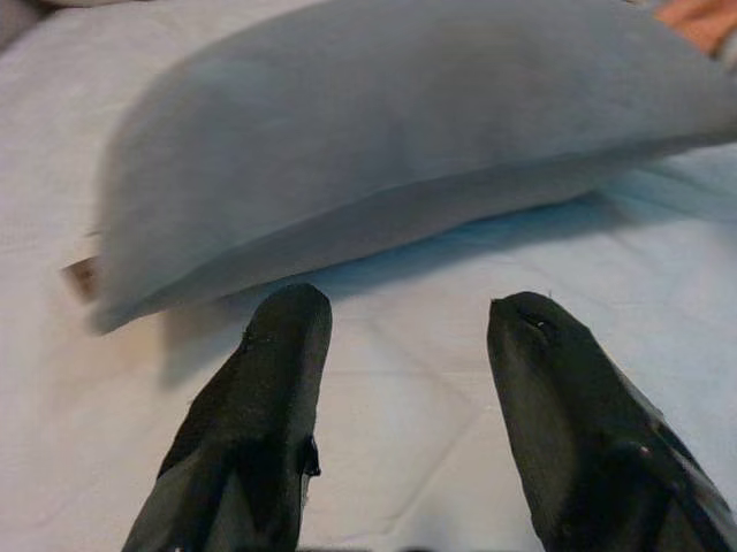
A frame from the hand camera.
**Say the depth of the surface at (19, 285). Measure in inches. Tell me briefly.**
The depth is 15.8 inches.

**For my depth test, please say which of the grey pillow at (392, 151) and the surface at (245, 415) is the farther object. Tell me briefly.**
Looks like the grey pillow at (392, 151).

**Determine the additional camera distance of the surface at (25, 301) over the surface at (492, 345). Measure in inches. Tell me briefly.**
Around 11.2 inches deeper.

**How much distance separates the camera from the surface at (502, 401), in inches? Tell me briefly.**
About 3.8 inches.

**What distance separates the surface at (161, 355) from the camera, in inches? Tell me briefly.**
Approximately 12.9 inches.

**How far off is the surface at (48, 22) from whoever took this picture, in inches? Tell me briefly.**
Close to 37.1 inches.

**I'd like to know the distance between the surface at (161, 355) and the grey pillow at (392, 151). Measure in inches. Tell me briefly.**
It comes to 8.4 inches.

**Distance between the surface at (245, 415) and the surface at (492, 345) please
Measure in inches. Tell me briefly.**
It comes to 2.4 inches.

